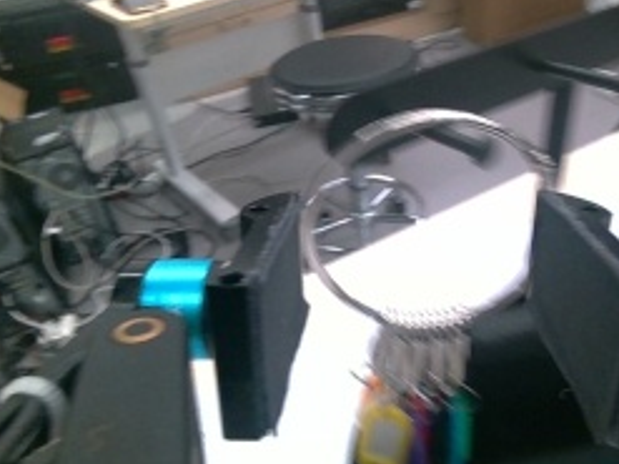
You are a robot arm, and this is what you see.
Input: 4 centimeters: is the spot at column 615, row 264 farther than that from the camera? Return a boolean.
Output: true
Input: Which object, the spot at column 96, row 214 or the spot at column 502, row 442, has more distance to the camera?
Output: the spot at column 96, row 214
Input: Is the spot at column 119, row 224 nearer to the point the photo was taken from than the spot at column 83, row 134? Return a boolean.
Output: true
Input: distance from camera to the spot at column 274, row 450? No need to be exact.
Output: 30 centimeters
